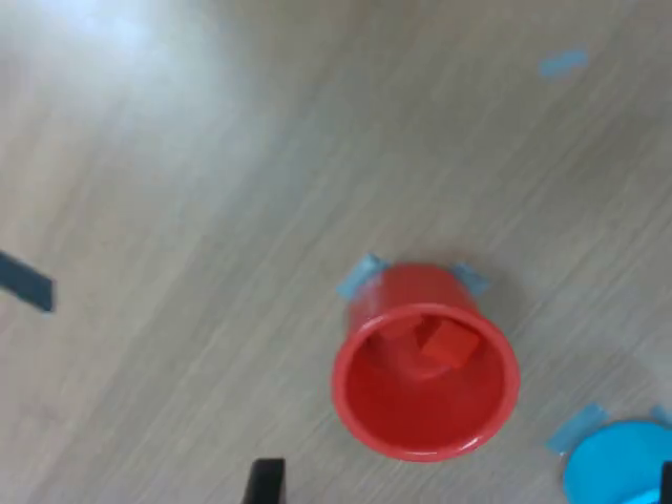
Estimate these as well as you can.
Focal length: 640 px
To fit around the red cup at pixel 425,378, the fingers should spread 4 in.
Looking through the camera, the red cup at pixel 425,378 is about 16 in away.
